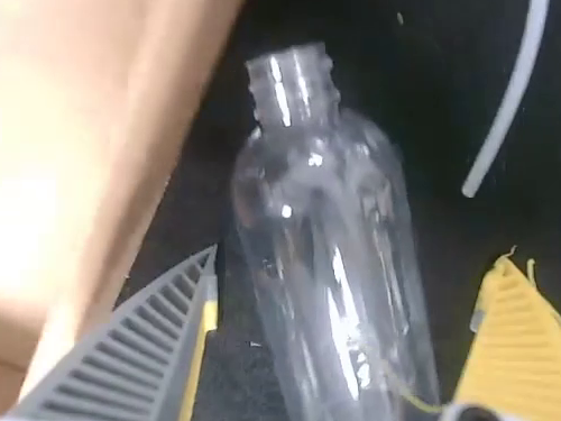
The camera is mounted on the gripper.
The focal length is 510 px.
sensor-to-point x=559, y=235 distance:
14.9 centimetres
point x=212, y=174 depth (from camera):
14.9 centimetres
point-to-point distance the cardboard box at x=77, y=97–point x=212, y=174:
4.4 centimetres
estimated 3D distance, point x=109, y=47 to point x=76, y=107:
2.0 centimetres
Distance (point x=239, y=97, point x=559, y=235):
10.0 centimetres
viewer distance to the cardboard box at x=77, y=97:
14.4 centimetres
